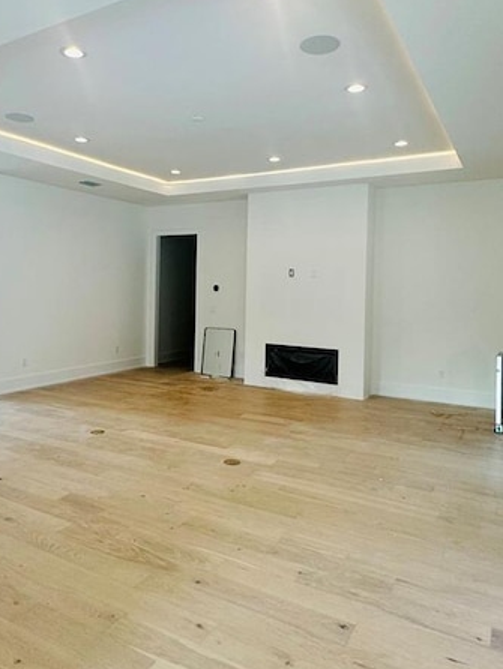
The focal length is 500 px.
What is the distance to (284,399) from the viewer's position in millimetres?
6594

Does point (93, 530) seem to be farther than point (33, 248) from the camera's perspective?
No

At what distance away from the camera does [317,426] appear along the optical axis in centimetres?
536

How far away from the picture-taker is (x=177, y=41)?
113 inches

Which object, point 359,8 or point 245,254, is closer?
point 359,8

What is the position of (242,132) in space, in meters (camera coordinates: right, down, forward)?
(-0.11, -2.02, 4.74)

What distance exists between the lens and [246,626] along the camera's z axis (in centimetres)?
227

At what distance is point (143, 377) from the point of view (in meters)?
7.84

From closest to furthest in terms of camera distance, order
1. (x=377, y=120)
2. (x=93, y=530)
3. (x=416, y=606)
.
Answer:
(x=416, y=606) → (x=93, y=530) → (x=377, y=120)

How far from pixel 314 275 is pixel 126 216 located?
3423 mm

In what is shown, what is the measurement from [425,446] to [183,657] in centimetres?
334

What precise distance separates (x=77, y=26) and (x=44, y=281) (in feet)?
15.2

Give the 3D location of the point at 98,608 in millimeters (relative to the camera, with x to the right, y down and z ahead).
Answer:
(-704, 1217, 2320)

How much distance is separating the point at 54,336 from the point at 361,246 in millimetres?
4470

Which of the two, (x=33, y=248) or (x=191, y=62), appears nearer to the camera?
(x=191, y=62)

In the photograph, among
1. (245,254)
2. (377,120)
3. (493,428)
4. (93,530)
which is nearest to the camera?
(93,530)

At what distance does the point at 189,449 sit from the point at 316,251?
345 cm

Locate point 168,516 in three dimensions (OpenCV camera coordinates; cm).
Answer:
(-54, 112, 322)

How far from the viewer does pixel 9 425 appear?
5019mm

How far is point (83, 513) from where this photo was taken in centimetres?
320

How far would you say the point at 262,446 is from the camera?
467 cm

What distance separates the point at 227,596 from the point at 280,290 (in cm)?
502

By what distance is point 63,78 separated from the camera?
3466mm
